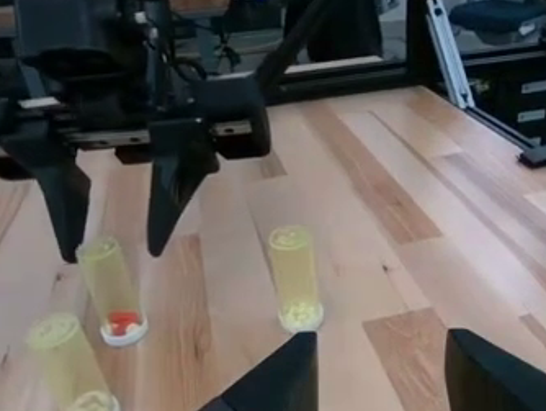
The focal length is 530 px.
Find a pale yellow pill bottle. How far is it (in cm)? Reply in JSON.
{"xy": [293, 266], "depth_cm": 28.7}
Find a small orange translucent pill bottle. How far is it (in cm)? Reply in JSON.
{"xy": [58, 341], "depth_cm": 23.0}
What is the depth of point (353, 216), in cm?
42.7
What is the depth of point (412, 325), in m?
0.314
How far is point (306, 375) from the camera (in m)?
0.086
